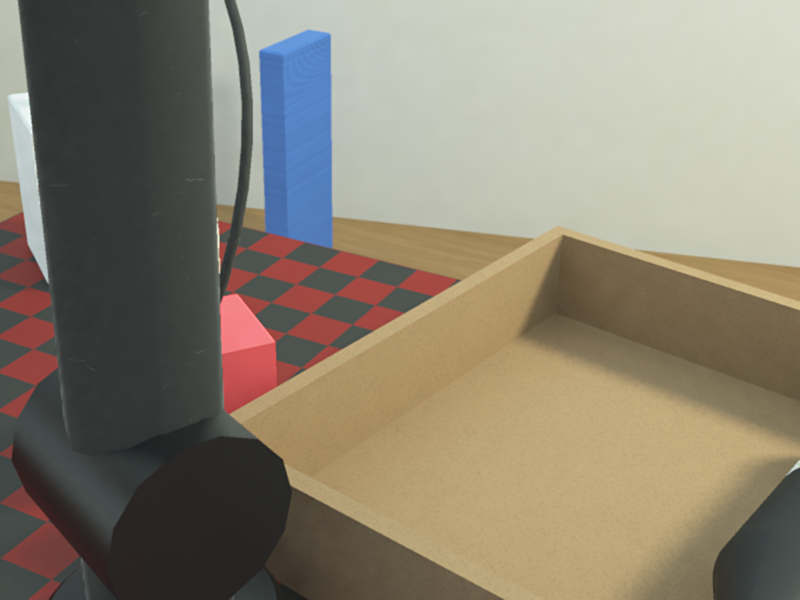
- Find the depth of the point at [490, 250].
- About 123.8in
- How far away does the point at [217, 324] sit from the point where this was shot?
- About 21.3in
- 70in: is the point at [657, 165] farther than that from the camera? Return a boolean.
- True
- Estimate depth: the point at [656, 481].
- About 30.8in
